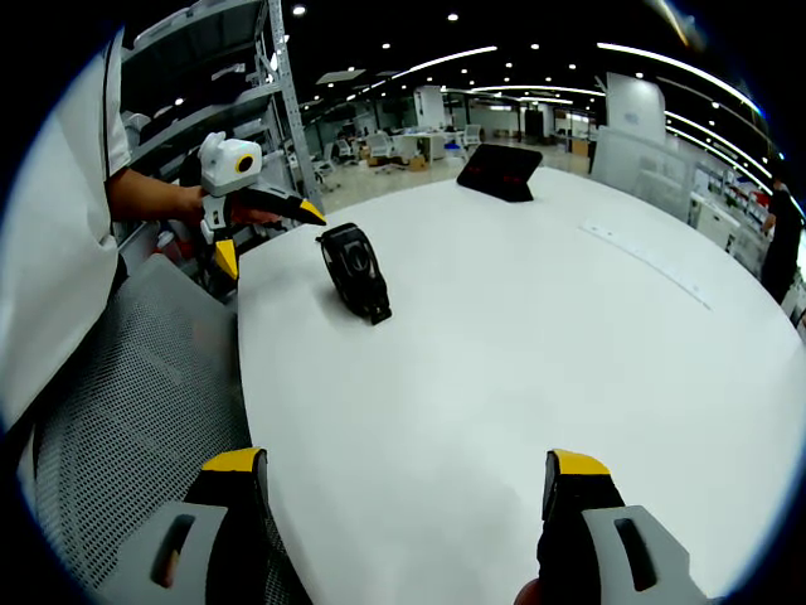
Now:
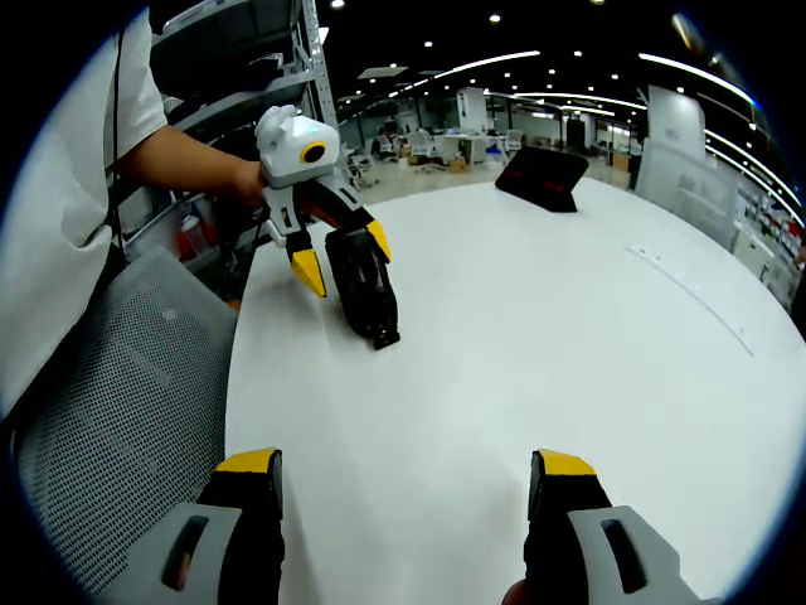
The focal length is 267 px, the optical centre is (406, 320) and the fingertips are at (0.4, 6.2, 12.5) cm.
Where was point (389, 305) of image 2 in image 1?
[380, 288]
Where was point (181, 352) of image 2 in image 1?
[190, 351]
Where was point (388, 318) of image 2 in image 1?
[381, 298]
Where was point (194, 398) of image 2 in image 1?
[206, 391]
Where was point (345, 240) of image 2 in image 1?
[340, 235]
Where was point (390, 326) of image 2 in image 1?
[384, 304]
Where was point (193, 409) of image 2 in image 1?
[205, 400]
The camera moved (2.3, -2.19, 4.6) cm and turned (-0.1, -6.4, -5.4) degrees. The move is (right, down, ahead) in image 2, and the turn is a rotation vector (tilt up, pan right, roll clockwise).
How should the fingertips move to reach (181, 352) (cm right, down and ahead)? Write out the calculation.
Match in image 1: (190, 351)
Lens distortion: too large to triangulate
Estimated depth ≈ 21.2 cm
Right of the camera ≈ -24.2 cm
Down from the camera ≈ 3.4 cm
Offset = (right, down, depth) − fingertips = (-24.2, 3.4, 21.2) − (0.4, 6.2, 12.5) = (-24.6, -2.8, 8.7) cm
Between the fingers? no
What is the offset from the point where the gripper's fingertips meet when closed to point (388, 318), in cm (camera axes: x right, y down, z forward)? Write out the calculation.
Match in image 1: (381, 298)
Lens distortion: small
With the camera's turn undone = (381, 298) rotated by (0.1, 6.4, 5.4) degrees = (413, 297)
Disparity in x = 413 − 388 = 25 px
Pixels from centre = 413 − 406 = 7 px
Depth = (focal length × move right − pixels from centre × move ahead) / disparity = (267 × 2.3 − 7 × 4.6) / 25 = (614.1 − 32.2) / 25 = 581.9 / 25 = 23.3 cm
Right of the camera = (x − centre x) × depth / focal length = (388 − 406) × 23.3 / 267 = -1.6 cm
Down from the camera = (y − centre y) × depth / focal length = (318 − 320) × 23.3 / 267 = -0.2 cm
Offset = (right, down, depth) − fingertips = (-1.6, -0.2, 23.3) − (0.4, 6.2, 12.5) = (-2.0, -6.4, 10.8) cm
Between the fingers? no
